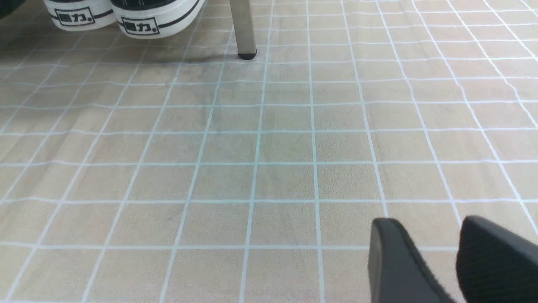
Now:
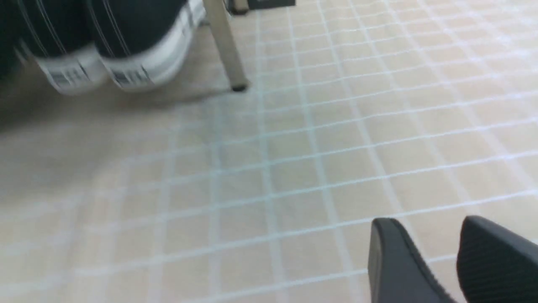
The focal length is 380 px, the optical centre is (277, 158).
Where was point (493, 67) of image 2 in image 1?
[504, 73]
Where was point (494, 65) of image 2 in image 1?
[506, 71]
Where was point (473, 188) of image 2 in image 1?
[461, 186]
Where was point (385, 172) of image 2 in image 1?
[377, 159]
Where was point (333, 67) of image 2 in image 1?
[344, 49]
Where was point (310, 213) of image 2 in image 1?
[295, 186]
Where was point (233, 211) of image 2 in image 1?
[218, 173]
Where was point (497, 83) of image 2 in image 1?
[506, 89]
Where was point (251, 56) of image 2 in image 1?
[263, 24]
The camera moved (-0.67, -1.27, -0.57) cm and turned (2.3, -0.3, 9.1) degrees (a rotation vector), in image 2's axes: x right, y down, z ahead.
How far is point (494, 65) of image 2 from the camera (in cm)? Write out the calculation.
Match in image 1: (506, 71)
Lens distortion: small
Corrected for the turn = (506, 71) rotated by (-2.3, 0.3, -9.1) degrees = (491, 52)
Parallax in y = 52 - 65 = -13 px
Pixels from centre = 52 - 158 = -106 px
Depth = (focal length × move down - pixels from centre × move ahead) / parallax = (380 × (-1.27) - (-106) × (-0.57)) / (-13) = (-482.6 - 60.42) / (-13) = -543.02 / (-13) = 41.8 cm
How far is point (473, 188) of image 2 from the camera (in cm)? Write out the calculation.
Match in image 1: (461, 186)
Lens distortion: small
Corrected for the turn = (461, 186) rotated by (-2.3, 0.3, -9.1) degrees = (467, 172)
Parallax in y = 172 - 188 = -16 px
Pixels from centre = 172 - 158 = 14 px
Depth = (focal length × move down - pixels from centre × move ahead) / parallax = (380 × (-1.27) - 14 × (-0.57)) / (-16) = (-482.6 - (-7.98)) / (-16) = -474.62 / (-16) = 29.7 cm
